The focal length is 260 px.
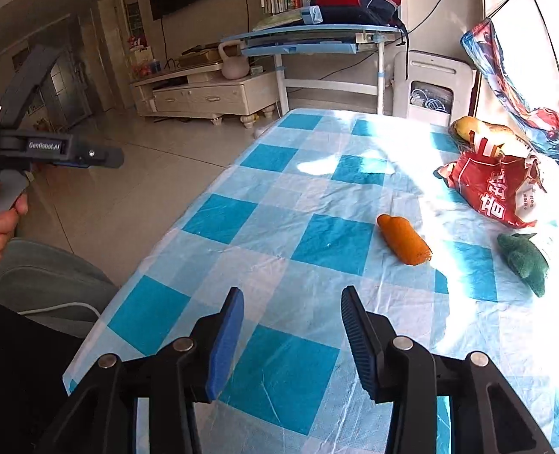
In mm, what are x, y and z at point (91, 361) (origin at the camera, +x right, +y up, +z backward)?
(-146, -101, -144)

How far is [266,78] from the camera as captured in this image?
1375 millimetres

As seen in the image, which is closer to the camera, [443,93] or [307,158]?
[307,158]

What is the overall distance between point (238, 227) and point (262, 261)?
4.7cm

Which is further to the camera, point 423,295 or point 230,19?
point 230,19

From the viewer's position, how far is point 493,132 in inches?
10.50

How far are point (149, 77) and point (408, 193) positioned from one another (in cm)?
247.7

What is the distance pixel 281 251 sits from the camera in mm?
207

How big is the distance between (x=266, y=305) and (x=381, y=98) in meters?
1.212

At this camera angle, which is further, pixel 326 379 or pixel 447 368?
pixel 326 379

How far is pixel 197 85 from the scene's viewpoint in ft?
5.006

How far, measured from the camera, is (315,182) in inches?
10.61

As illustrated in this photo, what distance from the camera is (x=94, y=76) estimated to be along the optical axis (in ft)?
10.633

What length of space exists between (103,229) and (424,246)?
1.267 meters

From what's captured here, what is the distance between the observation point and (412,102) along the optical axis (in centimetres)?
98.8

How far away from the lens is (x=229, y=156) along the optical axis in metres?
1.293

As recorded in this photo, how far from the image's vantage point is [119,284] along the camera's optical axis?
78.1 cm

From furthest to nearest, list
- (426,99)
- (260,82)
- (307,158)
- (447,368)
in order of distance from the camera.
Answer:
(260,82)
(426,99)
(307,158)
(447,368)

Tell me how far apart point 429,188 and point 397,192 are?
3.8 cm

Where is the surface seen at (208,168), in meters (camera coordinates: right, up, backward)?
(-0.348, 0.285, -1.236)

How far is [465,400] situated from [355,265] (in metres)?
0.140

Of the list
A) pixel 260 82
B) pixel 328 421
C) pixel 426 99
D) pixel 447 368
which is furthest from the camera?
pixel 260 82

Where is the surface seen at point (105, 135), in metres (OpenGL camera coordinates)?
(-1.899, 0.991, -2.274)
